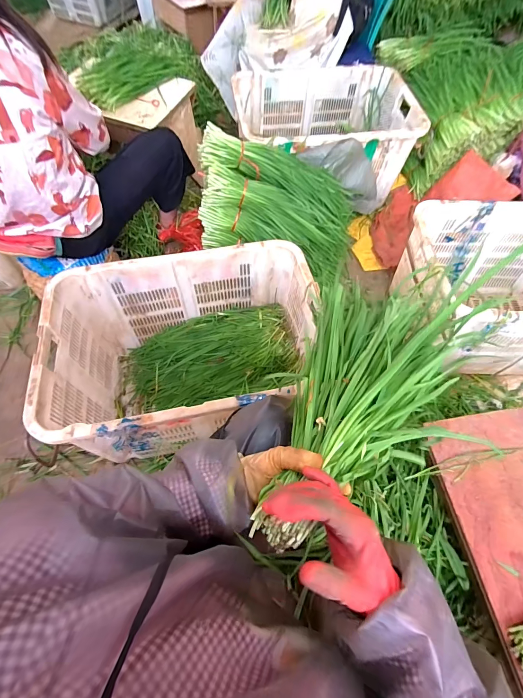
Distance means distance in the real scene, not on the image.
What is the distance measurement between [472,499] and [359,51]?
6.052ft

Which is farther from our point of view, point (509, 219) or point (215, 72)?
point (215, 72)

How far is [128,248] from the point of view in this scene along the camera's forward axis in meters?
1.23

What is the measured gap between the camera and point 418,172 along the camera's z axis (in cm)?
154.8

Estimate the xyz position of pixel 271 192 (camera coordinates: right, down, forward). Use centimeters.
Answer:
(2.8, -46.2, 98.2)

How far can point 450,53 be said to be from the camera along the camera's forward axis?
1533 millimetres

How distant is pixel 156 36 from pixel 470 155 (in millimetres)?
1710

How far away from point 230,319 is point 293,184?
45.9 centimetres

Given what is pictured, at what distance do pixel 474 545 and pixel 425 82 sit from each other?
1.80m

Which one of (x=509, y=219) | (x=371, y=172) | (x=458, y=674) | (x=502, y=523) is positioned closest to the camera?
(x=458, y=674)

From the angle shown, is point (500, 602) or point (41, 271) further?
point (41, 271)

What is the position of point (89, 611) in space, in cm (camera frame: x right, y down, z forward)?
(-10.3, 15.8, 18.3)

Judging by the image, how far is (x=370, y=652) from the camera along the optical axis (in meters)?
0.26

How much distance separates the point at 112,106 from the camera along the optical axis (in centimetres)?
114.2

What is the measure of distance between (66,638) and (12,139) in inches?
34.39

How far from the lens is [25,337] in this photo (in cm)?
112.4

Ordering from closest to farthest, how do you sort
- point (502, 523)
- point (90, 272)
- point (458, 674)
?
point (458, 674), point (502, 523), point (90, 272)

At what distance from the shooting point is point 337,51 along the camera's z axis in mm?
1409

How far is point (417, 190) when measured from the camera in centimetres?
156.4

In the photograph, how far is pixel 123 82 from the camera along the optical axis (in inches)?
44.73

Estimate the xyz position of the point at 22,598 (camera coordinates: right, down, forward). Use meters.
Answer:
(-0.142, 0.148, 0.180)

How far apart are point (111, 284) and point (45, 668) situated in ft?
2.82

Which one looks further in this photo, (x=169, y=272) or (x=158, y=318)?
(x=158, y=318)
